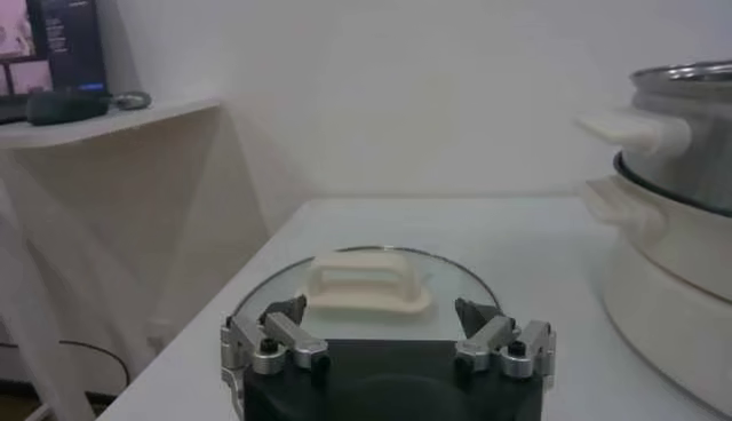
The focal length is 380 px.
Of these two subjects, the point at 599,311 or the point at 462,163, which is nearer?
the point at 599,311

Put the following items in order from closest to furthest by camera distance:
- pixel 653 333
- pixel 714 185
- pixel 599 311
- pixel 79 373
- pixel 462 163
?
pixel 714 185 → pixel 653 333 → pixel 599 311 → pixel 462 163 → pixel 79 373

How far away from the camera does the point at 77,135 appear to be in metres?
0.444

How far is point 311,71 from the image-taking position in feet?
2.129

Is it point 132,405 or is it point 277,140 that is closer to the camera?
point 132,405

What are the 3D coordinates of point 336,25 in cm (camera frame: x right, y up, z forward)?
(-4.8, 31.2, 61.4)

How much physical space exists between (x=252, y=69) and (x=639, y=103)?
0.592 meters

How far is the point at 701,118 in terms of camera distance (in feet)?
0.724

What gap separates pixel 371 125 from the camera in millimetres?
662

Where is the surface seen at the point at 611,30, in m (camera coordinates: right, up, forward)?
(0.356, 0.270, 0.543)

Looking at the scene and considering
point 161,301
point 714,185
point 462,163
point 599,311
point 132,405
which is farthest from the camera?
point 161,301

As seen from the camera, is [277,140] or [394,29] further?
[277,140]

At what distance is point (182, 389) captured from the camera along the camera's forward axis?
320 millimetres

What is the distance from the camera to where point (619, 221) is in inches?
10.49

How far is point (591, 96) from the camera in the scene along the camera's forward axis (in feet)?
1.894

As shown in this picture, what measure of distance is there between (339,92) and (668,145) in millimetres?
511

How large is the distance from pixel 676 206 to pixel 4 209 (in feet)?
4.241

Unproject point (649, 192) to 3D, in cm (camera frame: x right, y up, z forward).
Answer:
(19.4, 1.6, 25.7)

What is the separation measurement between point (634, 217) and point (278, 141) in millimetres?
586

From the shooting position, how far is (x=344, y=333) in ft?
1.197

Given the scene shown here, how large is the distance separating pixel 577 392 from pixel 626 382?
4.1 centimetres

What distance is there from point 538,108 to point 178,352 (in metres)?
0.596

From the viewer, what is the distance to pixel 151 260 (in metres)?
0.888
